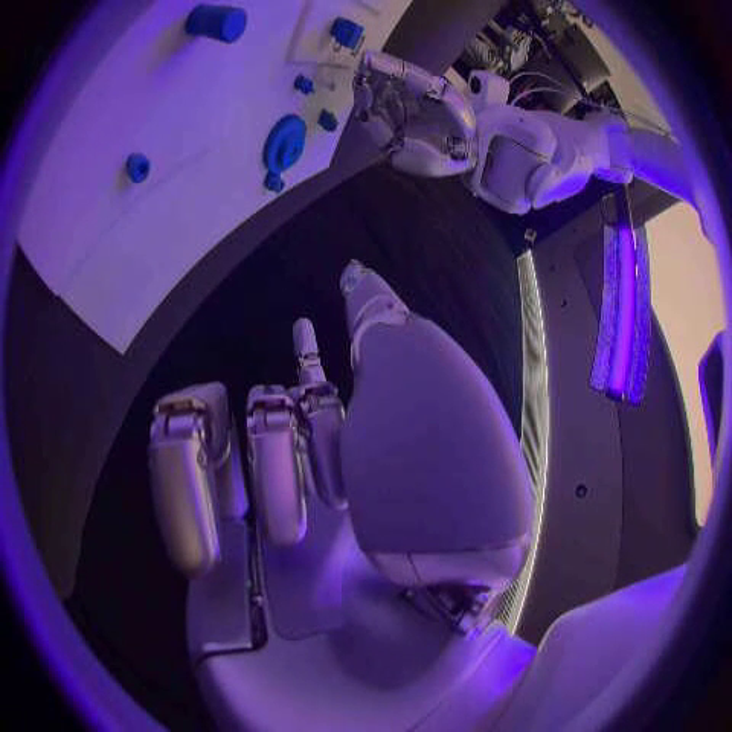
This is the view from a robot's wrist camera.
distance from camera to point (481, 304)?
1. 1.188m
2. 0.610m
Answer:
1
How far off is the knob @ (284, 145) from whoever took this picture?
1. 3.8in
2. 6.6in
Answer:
2
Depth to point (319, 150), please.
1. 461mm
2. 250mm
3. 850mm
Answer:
2
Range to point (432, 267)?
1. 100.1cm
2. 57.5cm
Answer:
1
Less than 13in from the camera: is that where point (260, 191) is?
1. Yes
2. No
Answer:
1
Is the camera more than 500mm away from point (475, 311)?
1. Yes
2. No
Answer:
1
